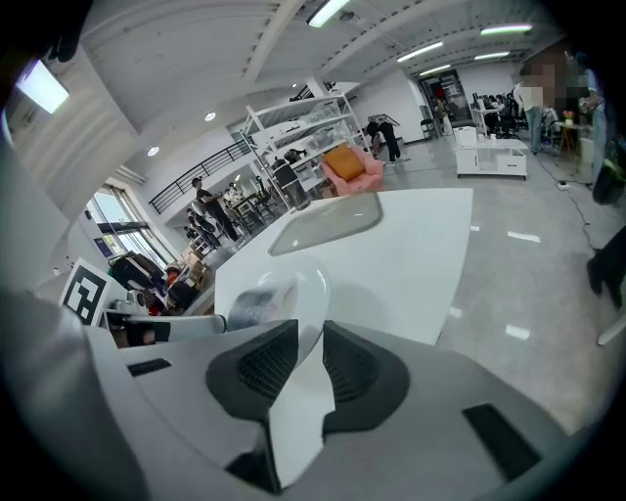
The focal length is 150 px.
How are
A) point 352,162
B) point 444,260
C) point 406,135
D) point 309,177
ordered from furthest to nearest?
point 406,135, point 309,177, point 352,162, point 444,260

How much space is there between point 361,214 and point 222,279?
0.56 metres

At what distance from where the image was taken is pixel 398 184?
7.266 ft

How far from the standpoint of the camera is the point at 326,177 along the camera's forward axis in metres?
2.12

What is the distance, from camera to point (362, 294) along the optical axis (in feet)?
0.66

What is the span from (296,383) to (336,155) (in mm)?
2226

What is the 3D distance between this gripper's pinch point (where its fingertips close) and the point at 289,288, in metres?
0.05

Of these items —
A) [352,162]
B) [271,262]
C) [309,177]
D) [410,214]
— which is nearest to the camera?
[410,214]

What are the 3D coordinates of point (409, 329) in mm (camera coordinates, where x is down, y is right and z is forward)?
(88, 106, 132)

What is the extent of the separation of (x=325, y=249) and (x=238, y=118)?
787.7 centimetres

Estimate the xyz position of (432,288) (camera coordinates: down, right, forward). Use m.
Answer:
(0.049, 0.149, 0.150)

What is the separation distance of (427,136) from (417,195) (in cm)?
610.9

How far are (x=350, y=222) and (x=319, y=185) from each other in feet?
6.65

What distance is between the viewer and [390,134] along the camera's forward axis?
2767 millimetres

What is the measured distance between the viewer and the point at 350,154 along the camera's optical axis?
1.79m

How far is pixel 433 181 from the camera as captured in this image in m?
1.72

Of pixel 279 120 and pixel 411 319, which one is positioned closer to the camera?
pixel 411 319

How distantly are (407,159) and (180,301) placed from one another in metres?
5.50

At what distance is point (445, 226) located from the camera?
0.20 metres

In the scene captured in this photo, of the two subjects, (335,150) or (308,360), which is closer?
(308,360)

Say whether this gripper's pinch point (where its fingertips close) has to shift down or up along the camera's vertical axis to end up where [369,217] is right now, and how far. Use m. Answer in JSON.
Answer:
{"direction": "up", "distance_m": 0.126}

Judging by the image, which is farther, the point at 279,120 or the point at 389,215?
the point at 279,120

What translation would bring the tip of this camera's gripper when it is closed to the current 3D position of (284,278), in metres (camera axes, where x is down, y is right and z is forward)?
(-0.019, -0.025, 0.060)

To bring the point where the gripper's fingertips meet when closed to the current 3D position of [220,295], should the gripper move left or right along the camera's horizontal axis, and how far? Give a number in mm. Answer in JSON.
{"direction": "left", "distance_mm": 303}

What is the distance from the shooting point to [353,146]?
182.4 cm

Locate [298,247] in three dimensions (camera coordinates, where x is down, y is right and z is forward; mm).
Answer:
(-4, -37, 399)

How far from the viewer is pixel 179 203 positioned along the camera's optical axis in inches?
195.32
